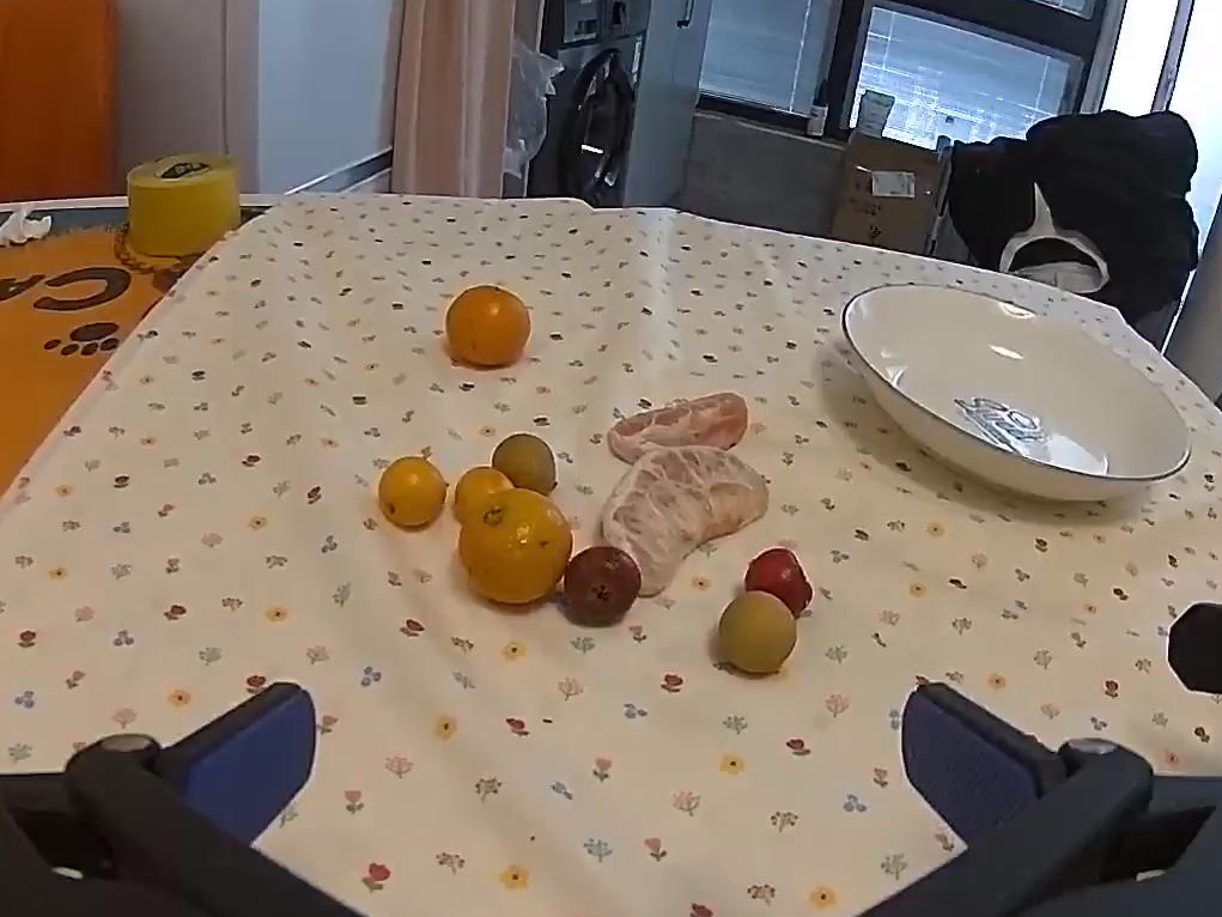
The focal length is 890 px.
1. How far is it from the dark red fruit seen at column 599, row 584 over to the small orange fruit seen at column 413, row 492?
approximately 8.0 cm
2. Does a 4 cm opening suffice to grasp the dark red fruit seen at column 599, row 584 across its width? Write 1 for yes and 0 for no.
1
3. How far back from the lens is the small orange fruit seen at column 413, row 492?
approximately 32.3 cm
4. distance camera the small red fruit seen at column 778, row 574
approximately 30.8 cm
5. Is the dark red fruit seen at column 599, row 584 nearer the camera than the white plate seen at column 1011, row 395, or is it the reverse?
the dark red fruit
